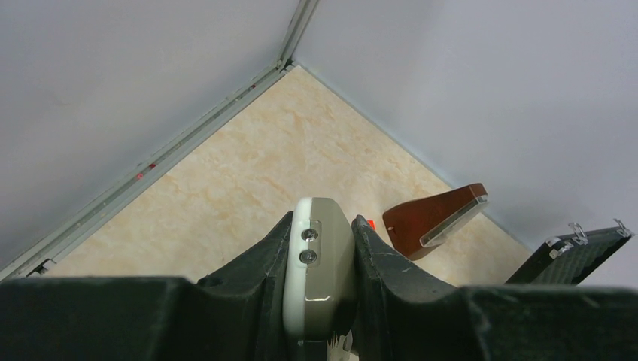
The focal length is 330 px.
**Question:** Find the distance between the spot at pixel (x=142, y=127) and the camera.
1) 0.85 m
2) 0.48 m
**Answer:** 2

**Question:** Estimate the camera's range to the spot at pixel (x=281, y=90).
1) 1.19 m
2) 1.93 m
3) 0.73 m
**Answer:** 3

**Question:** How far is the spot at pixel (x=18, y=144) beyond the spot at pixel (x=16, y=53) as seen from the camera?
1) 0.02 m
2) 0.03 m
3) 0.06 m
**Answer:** 3

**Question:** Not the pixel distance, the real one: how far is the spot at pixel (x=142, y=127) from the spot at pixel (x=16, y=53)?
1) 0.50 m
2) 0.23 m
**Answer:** 2

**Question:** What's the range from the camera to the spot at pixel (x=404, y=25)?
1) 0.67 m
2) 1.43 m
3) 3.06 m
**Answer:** 1

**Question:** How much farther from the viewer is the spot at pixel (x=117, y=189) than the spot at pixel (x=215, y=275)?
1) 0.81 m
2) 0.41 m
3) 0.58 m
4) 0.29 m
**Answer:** 2

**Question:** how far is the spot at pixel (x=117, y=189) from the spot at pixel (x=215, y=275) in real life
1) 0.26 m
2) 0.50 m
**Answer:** 2

